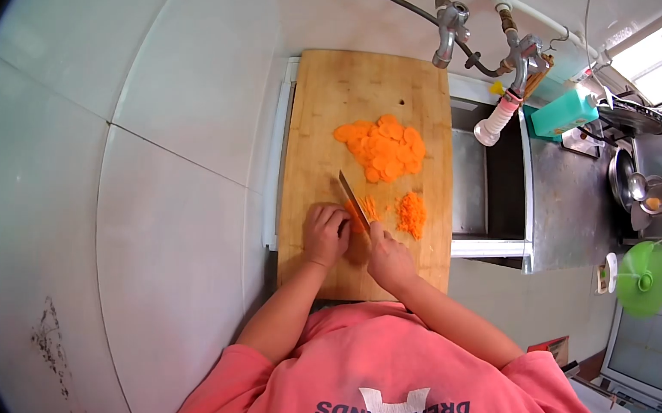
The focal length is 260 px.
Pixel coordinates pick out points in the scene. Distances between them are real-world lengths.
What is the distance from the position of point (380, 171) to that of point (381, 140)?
0.06m

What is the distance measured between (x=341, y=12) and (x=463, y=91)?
382mm

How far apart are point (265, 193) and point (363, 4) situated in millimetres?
440

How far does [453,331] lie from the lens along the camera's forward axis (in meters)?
0.31

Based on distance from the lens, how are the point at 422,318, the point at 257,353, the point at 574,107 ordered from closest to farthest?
1. the point at 257,353
2. the point at 422,318
3. the point at 574,107

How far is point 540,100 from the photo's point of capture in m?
0.57

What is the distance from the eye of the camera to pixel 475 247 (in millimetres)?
541

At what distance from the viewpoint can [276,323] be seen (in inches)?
13.81

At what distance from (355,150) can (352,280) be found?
0.866 feet

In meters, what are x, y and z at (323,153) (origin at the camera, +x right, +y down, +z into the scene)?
(-0.016, -0.109, 0.540)

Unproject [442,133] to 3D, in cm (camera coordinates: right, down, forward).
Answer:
(24.8, -16.6, 53.8)

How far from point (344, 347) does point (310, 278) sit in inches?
6.29

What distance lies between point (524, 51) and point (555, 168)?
1.656 ft

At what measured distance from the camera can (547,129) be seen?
20.13 inches

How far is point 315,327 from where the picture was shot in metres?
0.42

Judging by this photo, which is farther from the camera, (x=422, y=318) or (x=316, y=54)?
(x=316, y=54)

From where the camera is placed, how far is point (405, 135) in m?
0.52

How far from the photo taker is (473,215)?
28.96 inches

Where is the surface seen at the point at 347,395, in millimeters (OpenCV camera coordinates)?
(11, 177, 200)

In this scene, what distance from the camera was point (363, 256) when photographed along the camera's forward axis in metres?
0.52

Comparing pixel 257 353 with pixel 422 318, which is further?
pixel 422 318

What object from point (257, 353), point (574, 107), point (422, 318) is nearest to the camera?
point (257, 353)
